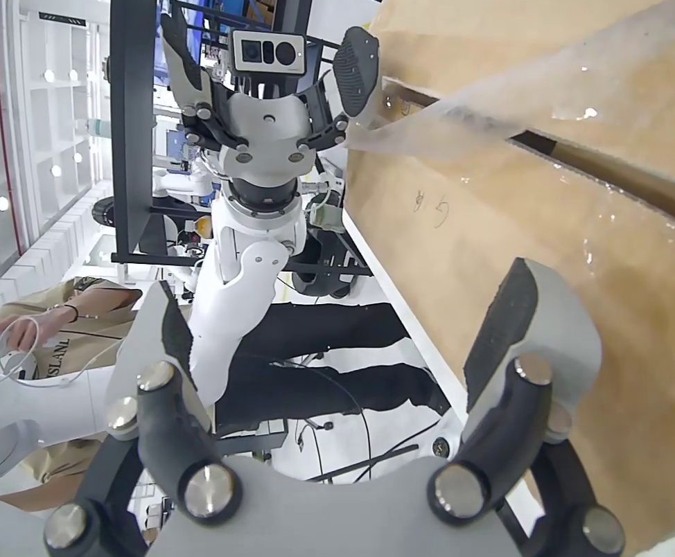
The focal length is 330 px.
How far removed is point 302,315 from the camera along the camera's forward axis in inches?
39.72

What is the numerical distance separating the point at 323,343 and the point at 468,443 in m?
0.984

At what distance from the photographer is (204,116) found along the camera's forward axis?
0.641 feet

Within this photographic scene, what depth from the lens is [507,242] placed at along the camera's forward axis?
134 millimetres

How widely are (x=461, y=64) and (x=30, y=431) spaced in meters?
0.615

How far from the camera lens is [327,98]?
22.5 centimetres

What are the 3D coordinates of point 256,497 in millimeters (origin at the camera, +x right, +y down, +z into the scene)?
(-14, 39, 62)

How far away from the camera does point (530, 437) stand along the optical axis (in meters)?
0.065

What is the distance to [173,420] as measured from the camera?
0.073 m

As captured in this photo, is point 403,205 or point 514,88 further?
point 403,205

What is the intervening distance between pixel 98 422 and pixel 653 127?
63.6 centimetres

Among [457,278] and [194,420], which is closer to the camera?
[194,420]

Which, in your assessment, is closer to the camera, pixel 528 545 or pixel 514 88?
pixel 528 545

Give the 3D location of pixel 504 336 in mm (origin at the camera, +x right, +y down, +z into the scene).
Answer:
(41, 16, 83)

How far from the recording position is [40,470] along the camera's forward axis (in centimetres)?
69.4

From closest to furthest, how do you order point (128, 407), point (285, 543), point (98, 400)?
1. point (285, 543)
2. point (128, 407)
3. point (98, 400)

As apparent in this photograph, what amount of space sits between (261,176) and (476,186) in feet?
0.553

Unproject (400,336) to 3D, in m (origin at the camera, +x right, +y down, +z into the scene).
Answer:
(0.214, 0.221, 1.183)

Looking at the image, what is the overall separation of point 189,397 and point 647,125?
0.430 ft

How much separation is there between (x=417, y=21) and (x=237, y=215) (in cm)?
21.6

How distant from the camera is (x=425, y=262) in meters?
0.194

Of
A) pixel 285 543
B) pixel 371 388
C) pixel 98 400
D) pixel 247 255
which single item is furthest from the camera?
pixel 371 388

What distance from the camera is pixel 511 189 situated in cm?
13.2
